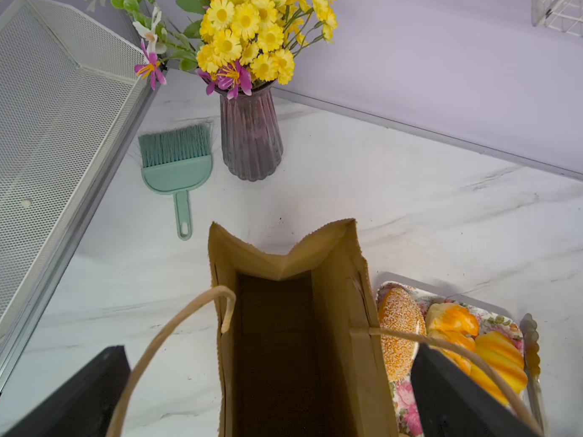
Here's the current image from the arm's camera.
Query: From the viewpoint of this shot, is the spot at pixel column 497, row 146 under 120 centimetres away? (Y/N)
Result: Y
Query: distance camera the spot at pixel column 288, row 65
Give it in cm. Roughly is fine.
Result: 26 centimetres
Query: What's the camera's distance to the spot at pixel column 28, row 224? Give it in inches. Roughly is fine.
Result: 13 inches
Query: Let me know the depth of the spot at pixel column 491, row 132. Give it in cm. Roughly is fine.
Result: 52 centimetres
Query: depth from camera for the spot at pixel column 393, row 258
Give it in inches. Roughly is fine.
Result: 18 inches
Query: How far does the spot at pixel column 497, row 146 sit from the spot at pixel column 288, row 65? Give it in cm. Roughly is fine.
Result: 47 centimetres
